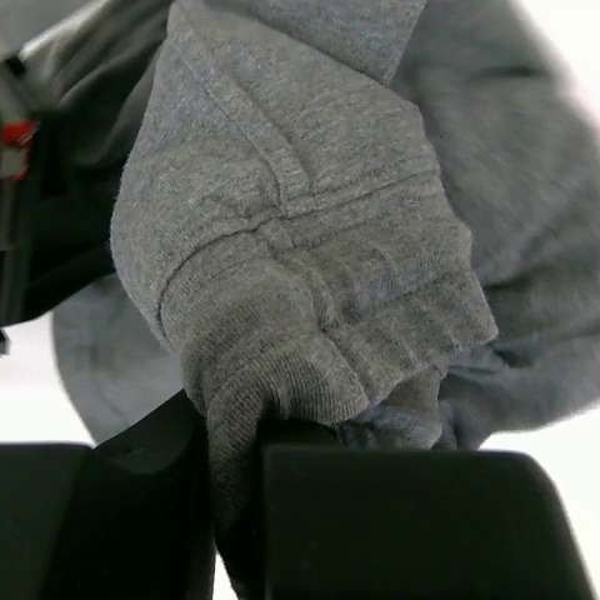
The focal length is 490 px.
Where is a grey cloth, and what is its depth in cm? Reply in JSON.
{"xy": [348, 165], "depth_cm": 12.2}
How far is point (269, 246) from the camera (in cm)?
11.3
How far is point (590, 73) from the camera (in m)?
0.229
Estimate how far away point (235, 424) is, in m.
0.087
